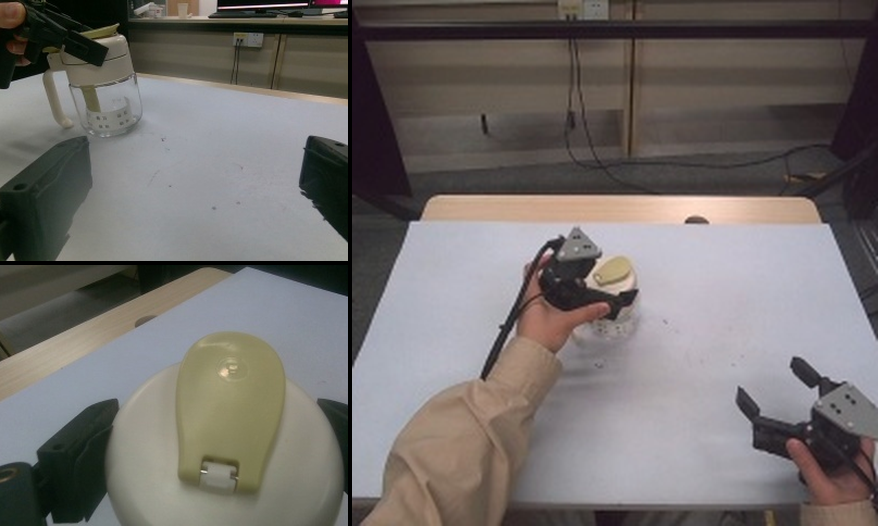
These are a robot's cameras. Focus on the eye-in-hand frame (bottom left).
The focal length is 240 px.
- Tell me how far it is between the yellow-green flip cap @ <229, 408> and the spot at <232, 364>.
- About 1.5 centimetres.
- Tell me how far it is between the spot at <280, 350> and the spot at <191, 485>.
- About 27.1 centimetres.
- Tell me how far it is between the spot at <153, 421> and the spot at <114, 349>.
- About 24.8 centimetres.
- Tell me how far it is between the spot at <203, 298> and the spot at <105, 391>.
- About 23.2 centimetres.
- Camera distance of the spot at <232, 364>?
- About 7.0 centimetres.
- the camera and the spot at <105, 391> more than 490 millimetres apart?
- Nope.
